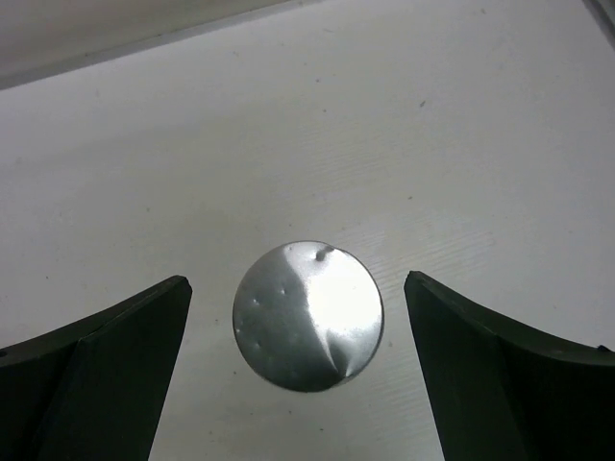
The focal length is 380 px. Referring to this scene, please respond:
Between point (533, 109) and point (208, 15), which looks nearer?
point (533, 109)

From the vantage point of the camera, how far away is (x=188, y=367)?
0.282m

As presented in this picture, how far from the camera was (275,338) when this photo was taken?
0.458ft

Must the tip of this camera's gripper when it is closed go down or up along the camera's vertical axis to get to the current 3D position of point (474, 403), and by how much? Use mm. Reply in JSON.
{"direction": "down", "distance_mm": 21}

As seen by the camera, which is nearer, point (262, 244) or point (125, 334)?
point (125, 334)

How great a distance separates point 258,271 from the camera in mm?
147

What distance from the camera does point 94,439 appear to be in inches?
3.30

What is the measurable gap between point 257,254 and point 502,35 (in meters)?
0.307

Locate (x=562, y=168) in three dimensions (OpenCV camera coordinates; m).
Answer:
(0.213, -0.055, 0.314)

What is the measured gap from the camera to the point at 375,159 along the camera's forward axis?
0.322 metres

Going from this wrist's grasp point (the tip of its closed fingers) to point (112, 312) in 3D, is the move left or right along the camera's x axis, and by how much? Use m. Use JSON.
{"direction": "left", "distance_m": 0.049}

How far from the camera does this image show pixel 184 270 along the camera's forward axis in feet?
0.992

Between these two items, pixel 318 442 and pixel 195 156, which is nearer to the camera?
pixel 318 442

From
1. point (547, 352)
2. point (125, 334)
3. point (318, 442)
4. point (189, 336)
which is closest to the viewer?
point (547, 352)

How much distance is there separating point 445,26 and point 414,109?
98 millimetres

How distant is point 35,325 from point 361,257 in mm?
263

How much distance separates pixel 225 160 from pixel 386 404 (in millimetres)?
233

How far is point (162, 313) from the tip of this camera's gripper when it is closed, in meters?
0.051

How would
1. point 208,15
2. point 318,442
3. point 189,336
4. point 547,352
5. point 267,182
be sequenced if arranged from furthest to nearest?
point 208,15
point 267,182
point 189,336
point 318,442
point 547,352

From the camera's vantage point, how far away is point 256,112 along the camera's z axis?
0.339 metres

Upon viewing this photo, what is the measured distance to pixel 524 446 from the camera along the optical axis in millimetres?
70

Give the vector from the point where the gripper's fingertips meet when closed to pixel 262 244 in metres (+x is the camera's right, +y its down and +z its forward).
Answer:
(-0.032, -0.011, 0.156)

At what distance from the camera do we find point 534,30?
35.2 cm

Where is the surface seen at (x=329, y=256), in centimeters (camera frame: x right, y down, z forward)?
(0.8, 0.9, 14.7)

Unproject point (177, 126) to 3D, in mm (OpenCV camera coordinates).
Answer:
(-118, -97, 338)

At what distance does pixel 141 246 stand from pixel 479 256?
0.272 metres

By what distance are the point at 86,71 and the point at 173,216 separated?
0.179m
